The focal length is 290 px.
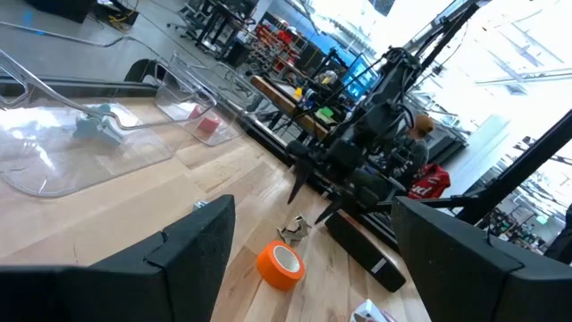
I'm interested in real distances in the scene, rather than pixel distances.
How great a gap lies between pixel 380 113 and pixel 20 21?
9.175 feet

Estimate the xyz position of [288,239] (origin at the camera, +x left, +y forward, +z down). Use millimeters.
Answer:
(0, 488, 128)

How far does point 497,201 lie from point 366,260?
386 mm

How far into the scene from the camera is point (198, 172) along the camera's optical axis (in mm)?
483

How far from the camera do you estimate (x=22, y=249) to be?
223 mm

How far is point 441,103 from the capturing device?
4863 millimetres

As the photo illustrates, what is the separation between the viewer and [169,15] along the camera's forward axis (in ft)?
14.249

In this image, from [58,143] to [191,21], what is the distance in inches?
187.04

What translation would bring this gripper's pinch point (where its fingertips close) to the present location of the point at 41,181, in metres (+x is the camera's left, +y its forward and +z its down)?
(0.249, 0.168, -0.002)

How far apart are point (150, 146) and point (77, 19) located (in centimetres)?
320.0

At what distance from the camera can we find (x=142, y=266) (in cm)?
5.8

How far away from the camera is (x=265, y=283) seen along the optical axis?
0.359 m

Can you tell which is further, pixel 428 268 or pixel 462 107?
pixel 462 107

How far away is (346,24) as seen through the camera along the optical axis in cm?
459.9

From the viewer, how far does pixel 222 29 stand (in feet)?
14.165

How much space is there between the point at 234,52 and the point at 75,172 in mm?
4369

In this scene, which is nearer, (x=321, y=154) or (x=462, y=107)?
(x=321, y=154)

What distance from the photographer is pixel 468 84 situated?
4.711 m

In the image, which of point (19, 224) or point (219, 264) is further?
point (19, 224)

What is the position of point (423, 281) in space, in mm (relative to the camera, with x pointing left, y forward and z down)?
(-40, 86, 35)

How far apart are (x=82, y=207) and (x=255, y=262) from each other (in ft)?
0.680

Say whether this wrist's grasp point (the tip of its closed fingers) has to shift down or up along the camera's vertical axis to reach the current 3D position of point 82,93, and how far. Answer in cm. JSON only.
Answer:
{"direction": "up", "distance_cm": 13.2}

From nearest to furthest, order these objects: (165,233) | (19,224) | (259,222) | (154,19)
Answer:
1. (165,233)
2. (19,224)
3. (259,222)
4. (154,19)

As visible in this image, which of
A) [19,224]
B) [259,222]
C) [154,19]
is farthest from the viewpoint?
[154,19]

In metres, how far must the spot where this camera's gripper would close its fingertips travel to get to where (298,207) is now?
0.531

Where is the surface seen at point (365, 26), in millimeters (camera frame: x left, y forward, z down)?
(-1239, 4572, -2174)

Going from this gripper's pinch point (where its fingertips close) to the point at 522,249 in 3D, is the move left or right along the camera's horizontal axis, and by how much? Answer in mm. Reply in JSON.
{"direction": "right", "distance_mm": 44}
